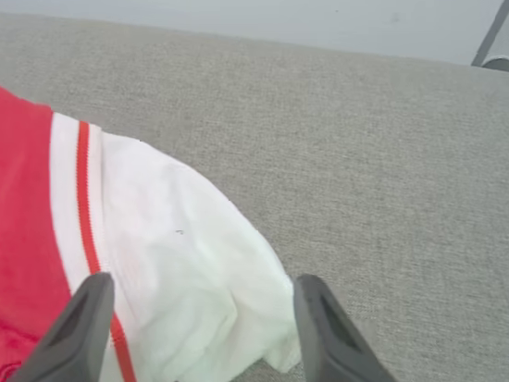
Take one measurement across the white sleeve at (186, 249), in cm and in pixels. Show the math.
True size ≈ 5.0 cm
Opposite edges: (105, 270), (258, 231)
Size in pixels = √((258 − 105)² + (270 − 231)²) = 158 px
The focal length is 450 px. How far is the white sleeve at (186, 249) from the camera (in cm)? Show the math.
Distance from the camera = focal length × true size / size in pixels = 450 × 5.0 / 158 = 14.2 cm
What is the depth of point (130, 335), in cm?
13.6
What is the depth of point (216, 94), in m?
0.30
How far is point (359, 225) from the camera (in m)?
0.23
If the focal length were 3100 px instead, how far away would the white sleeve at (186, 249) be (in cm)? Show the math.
Distance from the camera = focal length × true size / size in pixels = 3100 × 5.0 / 158 = 98.1 cm
